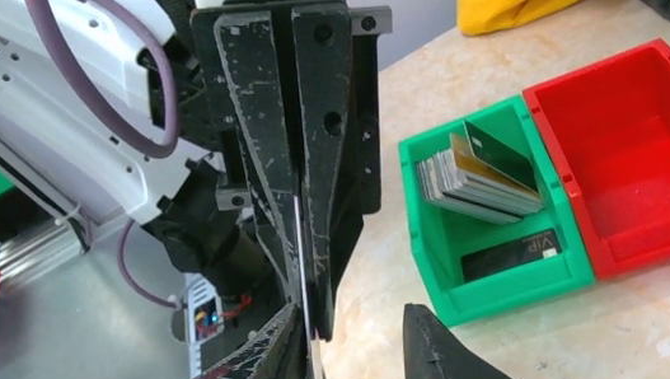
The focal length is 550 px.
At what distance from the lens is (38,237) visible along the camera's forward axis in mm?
946

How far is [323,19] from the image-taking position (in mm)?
209

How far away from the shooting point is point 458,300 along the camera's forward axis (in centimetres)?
41.5

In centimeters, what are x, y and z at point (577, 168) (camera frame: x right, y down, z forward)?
(22.4, -1.9, 49.5)

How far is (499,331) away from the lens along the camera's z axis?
0.424 meters

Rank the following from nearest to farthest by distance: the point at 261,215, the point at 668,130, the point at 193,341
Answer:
1. the point at 261,215
2. the point at 668,130
3. the point at 193,341

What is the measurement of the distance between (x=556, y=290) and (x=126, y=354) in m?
0.476

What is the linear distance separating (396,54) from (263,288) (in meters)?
0.424

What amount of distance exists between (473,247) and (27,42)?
14.98 inches

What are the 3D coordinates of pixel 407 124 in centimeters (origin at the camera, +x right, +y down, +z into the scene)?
(8.9, -7.9, 67.5)

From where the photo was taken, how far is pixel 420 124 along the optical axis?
0.663 meters

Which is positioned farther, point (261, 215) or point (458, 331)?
point (458, 331)

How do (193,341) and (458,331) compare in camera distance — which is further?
(193,341)

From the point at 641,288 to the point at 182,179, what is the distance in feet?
1.281

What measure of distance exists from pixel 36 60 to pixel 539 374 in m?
0.442

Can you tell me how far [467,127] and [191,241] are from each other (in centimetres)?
26.9

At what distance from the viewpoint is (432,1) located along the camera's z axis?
0.793 metres

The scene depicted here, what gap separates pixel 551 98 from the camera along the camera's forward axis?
479 mm

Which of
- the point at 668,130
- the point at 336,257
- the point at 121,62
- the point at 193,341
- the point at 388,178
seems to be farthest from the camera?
the point at 388,178

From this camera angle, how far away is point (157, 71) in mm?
351

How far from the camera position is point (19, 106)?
465 mm

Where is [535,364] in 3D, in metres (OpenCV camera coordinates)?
(0.149, 0.130, 0.389)
